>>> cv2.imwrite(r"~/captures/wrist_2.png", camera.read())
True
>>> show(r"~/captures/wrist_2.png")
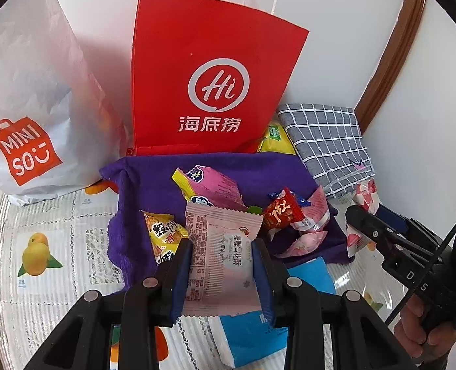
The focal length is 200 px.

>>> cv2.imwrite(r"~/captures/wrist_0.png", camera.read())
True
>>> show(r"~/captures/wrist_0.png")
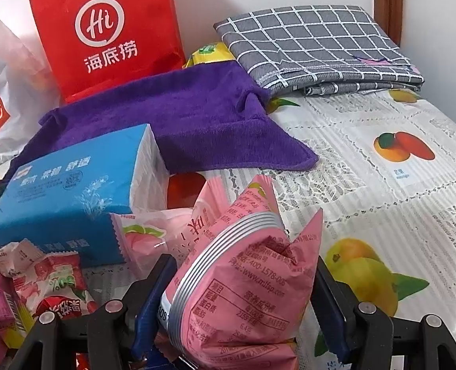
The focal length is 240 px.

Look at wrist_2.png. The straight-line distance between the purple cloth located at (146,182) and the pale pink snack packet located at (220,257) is 8.7 inches.
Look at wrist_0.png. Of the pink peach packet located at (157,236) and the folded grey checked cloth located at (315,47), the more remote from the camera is the folded grey checked cloth.
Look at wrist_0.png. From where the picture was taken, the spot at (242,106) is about 10.0 inches away.
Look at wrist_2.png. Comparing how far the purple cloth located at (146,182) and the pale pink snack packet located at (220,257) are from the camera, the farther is the purple cloth.
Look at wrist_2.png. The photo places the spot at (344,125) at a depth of 19.6 inches.
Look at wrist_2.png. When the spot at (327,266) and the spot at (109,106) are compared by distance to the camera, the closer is the spot at (109,106).
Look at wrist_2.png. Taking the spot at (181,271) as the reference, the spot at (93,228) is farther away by 5.6 inches.
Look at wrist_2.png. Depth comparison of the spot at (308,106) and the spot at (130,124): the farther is the spot at (308,106).
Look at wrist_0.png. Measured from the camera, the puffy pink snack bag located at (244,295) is 2.8 inches away.
